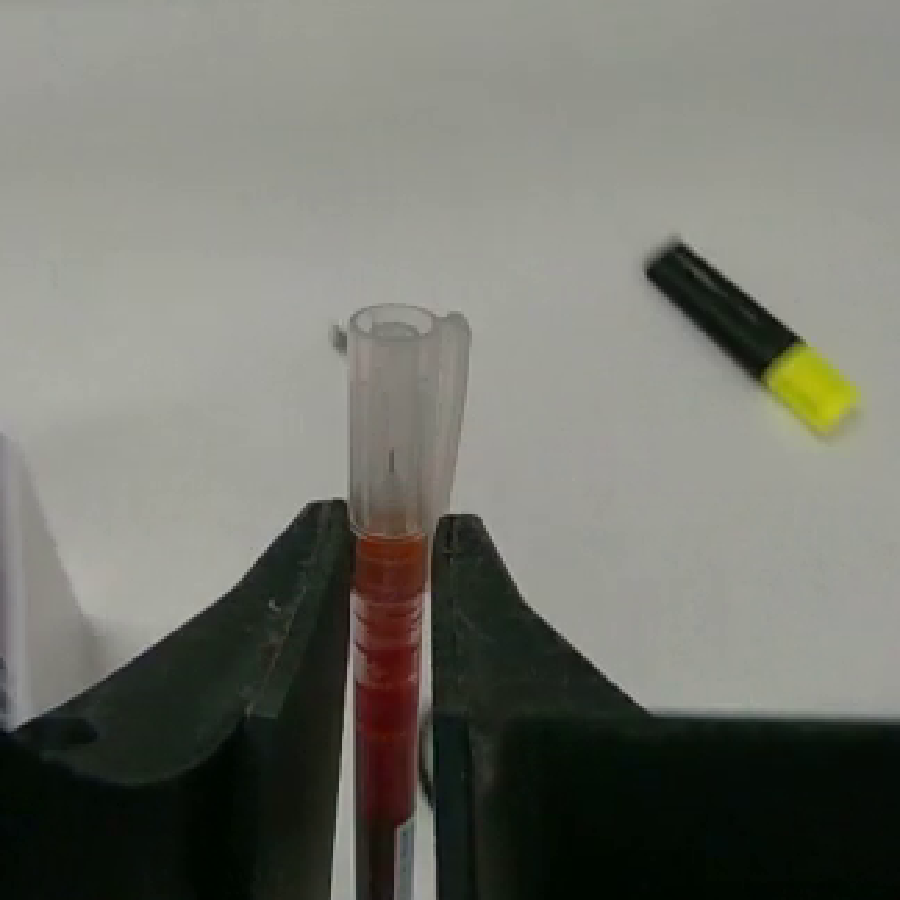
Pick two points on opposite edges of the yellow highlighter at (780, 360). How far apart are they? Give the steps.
Actual size ≈ 10.6 cm
Edges: (659, 250), (846, 420)
Size in pixels = sqrt((846 - 659)^2 + (420 - 250)^2) = 253 px
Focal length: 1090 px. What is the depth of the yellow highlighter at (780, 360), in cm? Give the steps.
Depth = focal length * actual size / size in pixels = 1090 * 10.6 / 253 = 45.7 cm
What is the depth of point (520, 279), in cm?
47.2
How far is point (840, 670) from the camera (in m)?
0.400
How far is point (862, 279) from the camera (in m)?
0.495
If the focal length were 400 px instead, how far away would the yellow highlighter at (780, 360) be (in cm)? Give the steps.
Depth = focal length * actual size / size in pixels = 400 * 10.6 / 253 = 16.8 cm
